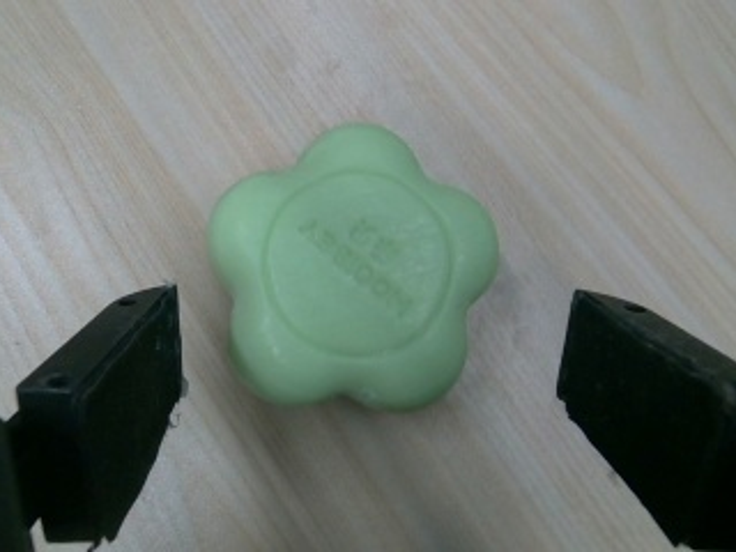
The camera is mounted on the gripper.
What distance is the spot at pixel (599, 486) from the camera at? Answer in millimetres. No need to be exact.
143
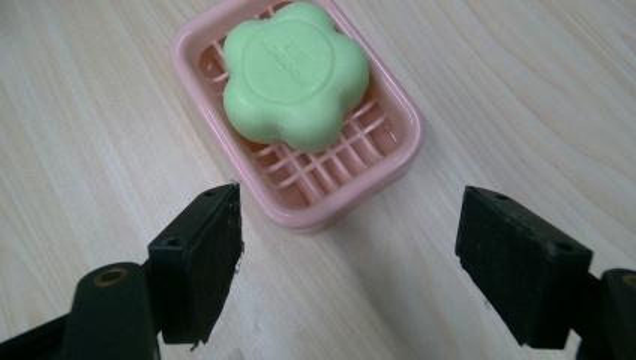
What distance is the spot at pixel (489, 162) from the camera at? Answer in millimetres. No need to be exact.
173
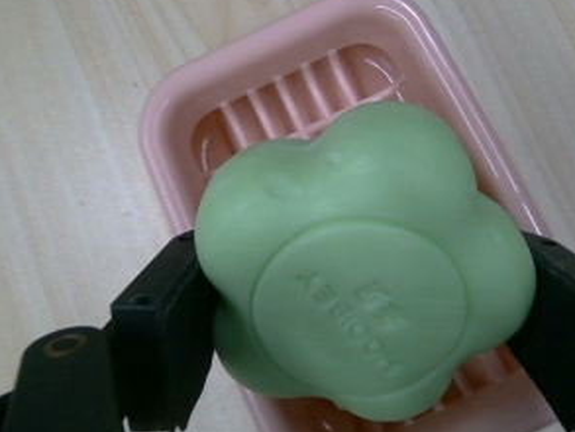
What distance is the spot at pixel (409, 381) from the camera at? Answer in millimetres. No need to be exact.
67
